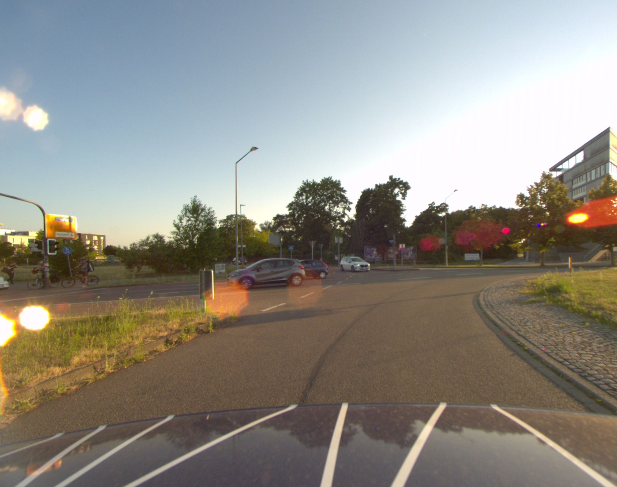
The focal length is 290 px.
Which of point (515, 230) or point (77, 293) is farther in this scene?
point (515, 230)

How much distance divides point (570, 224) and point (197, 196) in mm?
44436

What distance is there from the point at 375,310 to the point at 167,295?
35.9 feet

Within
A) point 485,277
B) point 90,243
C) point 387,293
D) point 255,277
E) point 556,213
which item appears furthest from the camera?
point 556,213

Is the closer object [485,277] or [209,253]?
[485,277]

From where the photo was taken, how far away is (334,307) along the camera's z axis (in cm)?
916

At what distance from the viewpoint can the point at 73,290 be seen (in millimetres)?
20054

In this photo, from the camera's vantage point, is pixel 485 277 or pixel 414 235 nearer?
pixel 485 277

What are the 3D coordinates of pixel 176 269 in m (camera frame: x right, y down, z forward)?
(-12.85, 2.63, 30.88)

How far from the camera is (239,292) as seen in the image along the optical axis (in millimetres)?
14841

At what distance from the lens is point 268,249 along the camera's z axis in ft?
255

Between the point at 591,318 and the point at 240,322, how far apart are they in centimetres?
808

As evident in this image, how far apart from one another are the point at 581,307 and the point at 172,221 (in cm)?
3171

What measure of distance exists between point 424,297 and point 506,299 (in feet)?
9.02

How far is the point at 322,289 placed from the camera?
14782mm

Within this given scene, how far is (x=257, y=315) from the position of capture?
8567mm

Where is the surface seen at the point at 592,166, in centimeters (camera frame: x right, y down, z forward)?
(6792, -1840, 6185)

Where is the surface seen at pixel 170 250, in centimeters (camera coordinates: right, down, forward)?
(-1230, 70, 2834)

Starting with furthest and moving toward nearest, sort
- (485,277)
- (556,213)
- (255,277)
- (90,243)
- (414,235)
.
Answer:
(414,235)
(556,213)
(90,243)
(485,277)
(255,277)

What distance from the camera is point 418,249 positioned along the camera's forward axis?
5694 cm

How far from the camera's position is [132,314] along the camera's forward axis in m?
7.63

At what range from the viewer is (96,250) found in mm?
29161

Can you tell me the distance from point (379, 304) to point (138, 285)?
681 inches
